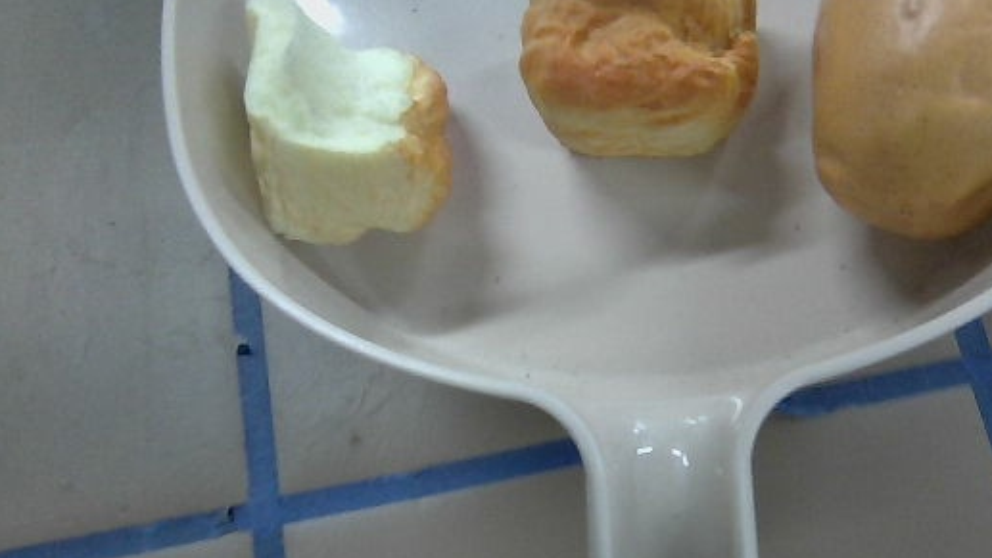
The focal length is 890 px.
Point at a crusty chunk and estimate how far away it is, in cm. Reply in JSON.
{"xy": [639, 29], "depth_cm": 21.8}
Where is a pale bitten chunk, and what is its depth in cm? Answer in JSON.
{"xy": [346, 114], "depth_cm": 21.2}
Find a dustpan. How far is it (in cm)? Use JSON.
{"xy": [628, 286], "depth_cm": 22.6}
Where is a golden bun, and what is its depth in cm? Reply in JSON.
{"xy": [962, 69], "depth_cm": 18.3}
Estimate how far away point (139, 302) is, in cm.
34.2
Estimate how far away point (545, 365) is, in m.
0.219
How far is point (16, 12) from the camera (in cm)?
37.8
